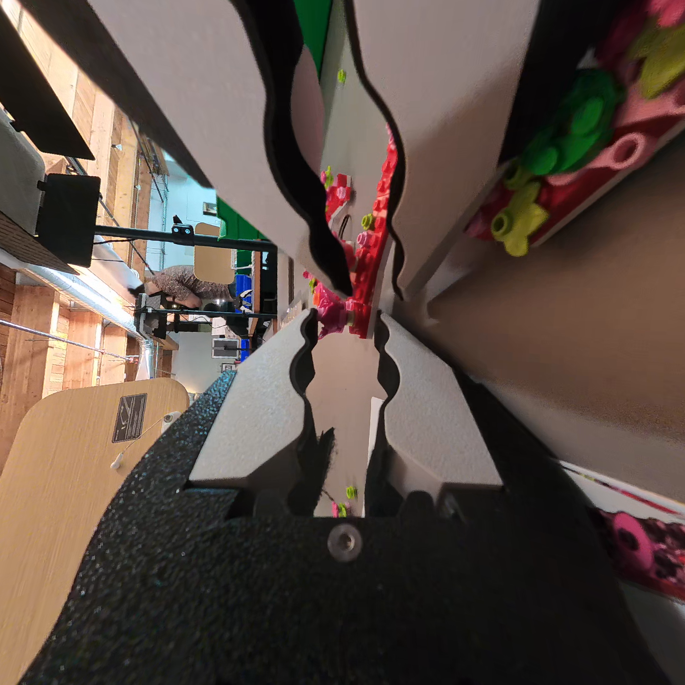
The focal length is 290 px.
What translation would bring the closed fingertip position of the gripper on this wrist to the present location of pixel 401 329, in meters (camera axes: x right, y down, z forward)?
(0.024, 0.010, -0.035)

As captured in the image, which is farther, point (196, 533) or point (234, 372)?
point (234, 372)

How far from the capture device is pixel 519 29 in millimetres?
41

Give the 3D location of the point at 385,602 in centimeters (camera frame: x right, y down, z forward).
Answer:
(0.6, 3.9, 4.3)

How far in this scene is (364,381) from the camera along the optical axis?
0.594 feet

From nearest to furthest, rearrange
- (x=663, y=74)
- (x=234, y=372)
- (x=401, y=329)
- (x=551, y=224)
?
(x=663, y=74)
(x=551, y=224)
(x=234, y=372)
(x=401, y=329)

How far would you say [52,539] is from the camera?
1.173 feet

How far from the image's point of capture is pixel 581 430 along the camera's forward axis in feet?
0.218

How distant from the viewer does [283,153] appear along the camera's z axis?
0.070 meters

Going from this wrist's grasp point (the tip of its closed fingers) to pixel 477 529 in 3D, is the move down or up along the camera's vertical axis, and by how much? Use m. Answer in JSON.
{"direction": "down", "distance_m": 0.051}

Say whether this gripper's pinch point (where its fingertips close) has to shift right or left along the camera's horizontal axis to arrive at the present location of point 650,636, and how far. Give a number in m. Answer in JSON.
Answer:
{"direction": "right", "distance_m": 0.057}

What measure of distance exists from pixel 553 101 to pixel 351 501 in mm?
211

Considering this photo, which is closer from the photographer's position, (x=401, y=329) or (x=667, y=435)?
(x=667, y=435)

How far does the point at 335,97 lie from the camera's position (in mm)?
248

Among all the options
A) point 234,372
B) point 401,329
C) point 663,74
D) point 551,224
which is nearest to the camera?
point 663,74

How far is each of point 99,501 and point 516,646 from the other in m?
0.511

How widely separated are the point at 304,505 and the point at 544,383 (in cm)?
22.6

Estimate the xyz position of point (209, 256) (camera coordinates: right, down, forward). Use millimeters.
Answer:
(-805, -522, 1740)

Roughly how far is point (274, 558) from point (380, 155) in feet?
0.618

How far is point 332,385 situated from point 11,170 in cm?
59.3

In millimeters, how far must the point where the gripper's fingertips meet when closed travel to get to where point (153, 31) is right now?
115

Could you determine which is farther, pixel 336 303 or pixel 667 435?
pixel 336 303

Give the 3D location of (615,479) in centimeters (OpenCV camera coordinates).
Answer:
(5.7, 2.9, 6.0)

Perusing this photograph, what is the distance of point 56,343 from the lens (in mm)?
3958

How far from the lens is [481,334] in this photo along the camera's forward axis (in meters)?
0.094

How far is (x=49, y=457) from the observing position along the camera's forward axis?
40.2 cm

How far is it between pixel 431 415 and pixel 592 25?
0.076 meters
